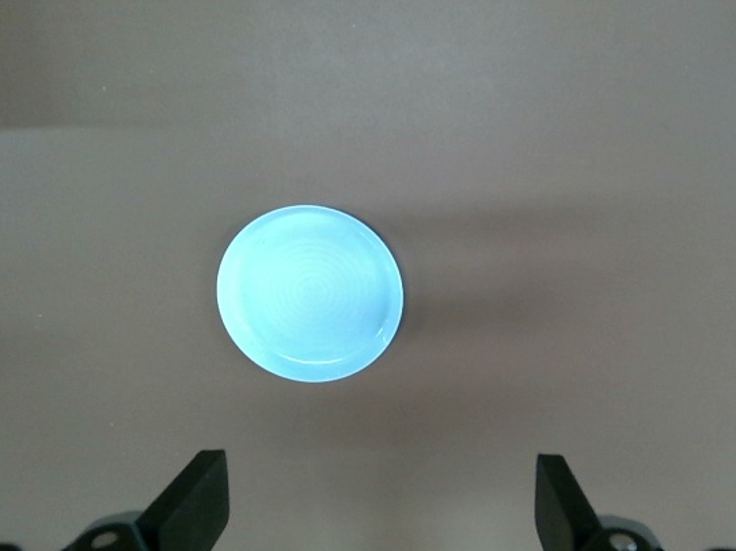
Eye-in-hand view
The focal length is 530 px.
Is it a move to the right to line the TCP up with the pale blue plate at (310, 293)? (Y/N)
N.
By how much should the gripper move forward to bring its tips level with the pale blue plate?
Roughly 37.9 cm.
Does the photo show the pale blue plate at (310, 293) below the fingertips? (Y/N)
N.
